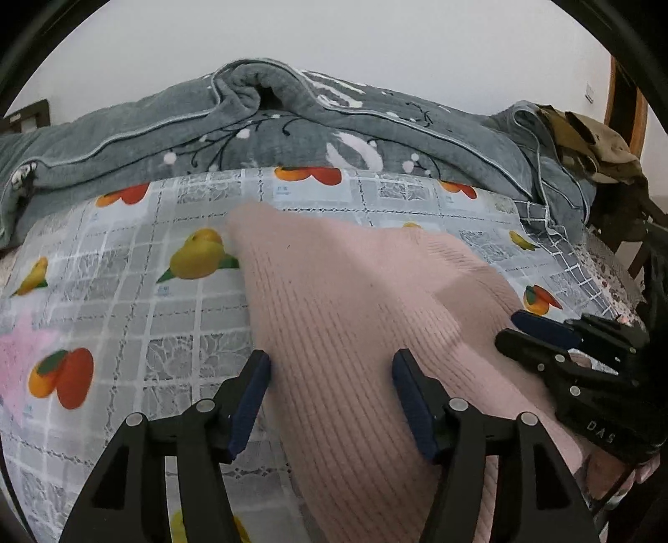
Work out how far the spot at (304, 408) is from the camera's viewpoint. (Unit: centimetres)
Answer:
9.7 centimetres
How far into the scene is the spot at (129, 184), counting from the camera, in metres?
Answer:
0.250 metres
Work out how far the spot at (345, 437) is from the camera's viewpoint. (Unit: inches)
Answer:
3.5 inches
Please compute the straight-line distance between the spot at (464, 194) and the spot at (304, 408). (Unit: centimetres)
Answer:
40.1 centimetres
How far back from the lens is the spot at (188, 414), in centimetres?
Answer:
6.7 centimetres
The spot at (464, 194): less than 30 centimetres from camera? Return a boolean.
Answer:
false
